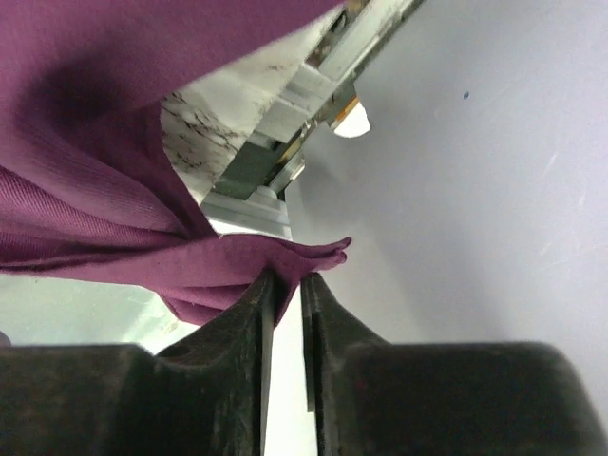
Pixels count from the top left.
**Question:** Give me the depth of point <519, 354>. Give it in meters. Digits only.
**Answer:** 0.034

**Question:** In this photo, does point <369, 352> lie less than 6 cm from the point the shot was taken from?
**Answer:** Yep

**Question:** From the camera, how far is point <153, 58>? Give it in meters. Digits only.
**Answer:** 0.111

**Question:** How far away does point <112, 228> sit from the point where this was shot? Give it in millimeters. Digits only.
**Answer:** 140

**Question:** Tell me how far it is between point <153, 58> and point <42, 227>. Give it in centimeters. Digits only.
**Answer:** 7.5

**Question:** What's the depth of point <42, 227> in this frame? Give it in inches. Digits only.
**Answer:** 5.3

